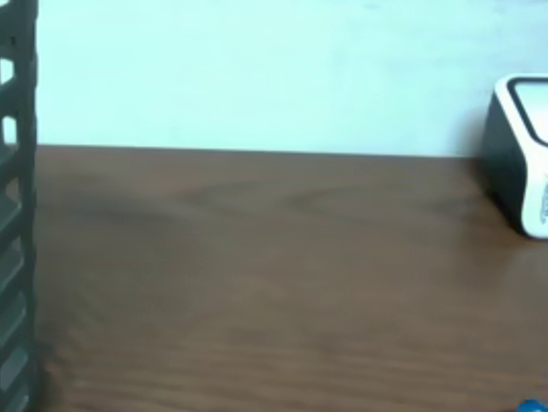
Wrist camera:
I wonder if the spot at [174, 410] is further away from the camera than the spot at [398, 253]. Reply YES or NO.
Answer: NO
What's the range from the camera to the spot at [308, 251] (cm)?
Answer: about 47.2 centimetres
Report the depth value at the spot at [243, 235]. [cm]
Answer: about 48.3 centimetres
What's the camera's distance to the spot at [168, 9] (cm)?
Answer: about 56.6 centimetres
